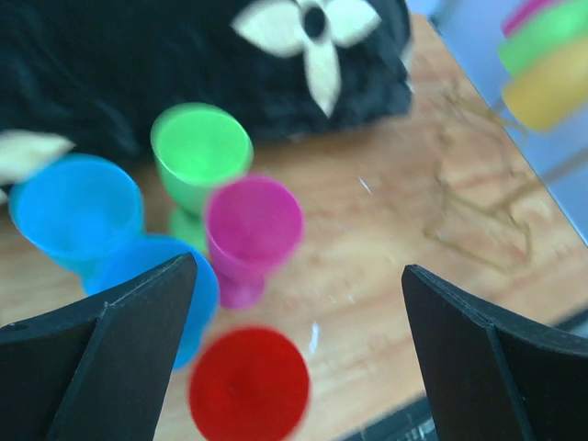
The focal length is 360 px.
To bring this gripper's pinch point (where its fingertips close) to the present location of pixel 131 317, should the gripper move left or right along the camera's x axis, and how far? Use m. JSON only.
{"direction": "left", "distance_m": 0.044}

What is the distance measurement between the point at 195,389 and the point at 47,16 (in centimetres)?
30.9

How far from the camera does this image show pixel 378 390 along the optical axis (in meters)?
0.427

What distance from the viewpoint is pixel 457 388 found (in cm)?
9.7

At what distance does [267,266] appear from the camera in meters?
0.286

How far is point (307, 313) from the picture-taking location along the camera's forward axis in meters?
0.446

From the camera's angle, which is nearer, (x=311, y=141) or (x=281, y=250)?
(x=281, y=250)

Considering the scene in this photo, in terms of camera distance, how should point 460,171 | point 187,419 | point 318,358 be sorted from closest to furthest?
point 187,419
point 318,358
point 460,171

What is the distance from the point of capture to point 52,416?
0.225 ft

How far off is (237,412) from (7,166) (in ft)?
0.928

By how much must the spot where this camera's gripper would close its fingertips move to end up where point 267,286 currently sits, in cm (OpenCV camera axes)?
(-3.9, 5.9, 29.8)

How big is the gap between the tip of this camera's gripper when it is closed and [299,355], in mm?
133

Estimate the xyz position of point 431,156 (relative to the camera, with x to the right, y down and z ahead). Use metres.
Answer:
(0.233, -0.119, 0.633)

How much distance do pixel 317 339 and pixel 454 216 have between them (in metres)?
0.314

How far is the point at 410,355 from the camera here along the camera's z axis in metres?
0.458

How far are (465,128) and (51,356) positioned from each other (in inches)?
29.92

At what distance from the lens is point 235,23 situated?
343 millimetres

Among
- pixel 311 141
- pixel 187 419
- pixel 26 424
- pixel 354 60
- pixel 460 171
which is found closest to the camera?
pixel 26 424

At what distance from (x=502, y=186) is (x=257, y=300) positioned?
0.499m

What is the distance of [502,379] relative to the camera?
7.6 cm

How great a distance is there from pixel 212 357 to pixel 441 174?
20.33 inches

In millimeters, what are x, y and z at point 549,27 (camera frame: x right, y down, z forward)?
(302, -238, 428)

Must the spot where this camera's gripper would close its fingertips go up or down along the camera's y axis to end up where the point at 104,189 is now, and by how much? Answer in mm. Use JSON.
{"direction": "up", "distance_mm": 48}

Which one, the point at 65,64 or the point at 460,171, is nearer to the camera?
the point at 65,64

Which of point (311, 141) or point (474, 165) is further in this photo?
point (474, 165)

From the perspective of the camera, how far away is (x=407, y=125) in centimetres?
65.3

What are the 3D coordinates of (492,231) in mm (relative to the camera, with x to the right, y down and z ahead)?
(322, 12, 593)
